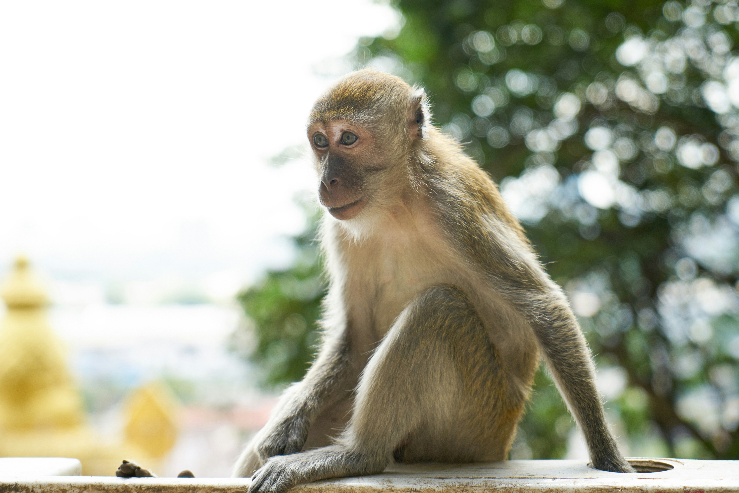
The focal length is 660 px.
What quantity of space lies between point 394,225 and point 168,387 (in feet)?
38.3

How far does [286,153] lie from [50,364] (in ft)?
14.7

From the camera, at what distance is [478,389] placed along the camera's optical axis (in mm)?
2749

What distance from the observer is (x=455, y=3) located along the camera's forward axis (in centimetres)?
632

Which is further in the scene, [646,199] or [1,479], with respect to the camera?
[646,199]

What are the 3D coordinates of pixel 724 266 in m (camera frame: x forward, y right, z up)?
(7.83, 4.24, -0.24)

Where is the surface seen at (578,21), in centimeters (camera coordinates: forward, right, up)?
(657, 209, 225)

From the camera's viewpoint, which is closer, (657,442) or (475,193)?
(475,193)

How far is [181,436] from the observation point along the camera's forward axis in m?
9.36

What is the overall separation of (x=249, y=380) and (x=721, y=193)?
5770 mm

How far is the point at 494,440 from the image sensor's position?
2.92m

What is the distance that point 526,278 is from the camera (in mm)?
2816

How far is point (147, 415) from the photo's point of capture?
862 centimetres

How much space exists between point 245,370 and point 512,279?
5.22 metres

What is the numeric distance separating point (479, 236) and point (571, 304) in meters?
2.48

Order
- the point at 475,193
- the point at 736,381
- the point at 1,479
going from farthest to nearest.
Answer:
the point at 736,381 > the point at 475,193 > the point at 1,479

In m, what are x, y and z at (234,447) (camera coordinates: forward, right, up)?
(8.98, -1.85, -2.74)

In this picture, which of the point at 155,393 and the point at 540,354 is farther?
the point at 155,393

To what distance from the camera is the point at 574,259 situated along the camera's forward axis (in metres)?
6.40

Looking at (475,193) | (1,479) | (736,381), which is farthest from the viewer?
(736,381)

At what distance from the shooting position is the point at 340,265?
3282 mm

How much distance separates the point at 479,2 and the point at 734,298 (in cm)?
469

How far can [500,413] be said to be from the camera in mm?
2877
